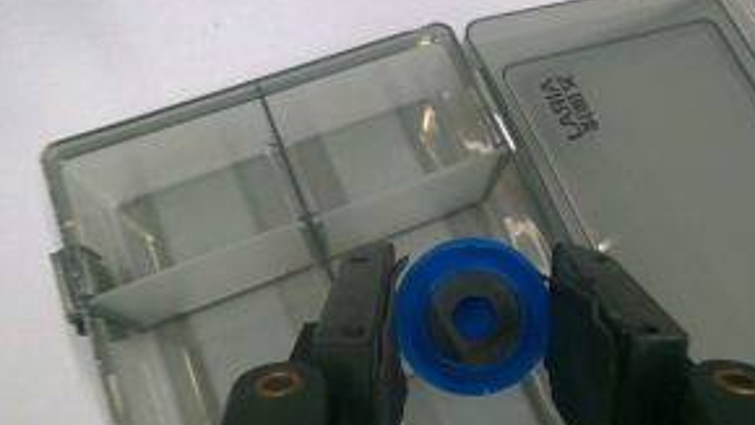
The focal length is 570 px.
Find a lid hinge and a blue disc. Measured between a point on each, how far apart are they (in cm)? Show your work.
Lid hinge: at (82, 272), depth ≈ 15.6 cm
Blue disc: at (480, 256), depth ≈ 8.9 cm
Gap across the image ≈ 10.4 cm
Depth gap = 15.6 - 8.9 = 6.7 cm
Straight-line distance = √(gap across the image² + depth gap²) = √(10.4² + 6.7²) = 12.4 cm
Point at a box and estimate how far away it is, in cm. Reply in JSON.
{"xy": [618, 129], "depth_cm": 21.2}
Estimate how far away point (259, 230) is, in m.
0.20
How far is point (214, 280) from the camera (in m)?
0.17
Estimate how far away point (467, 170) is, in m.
0.17
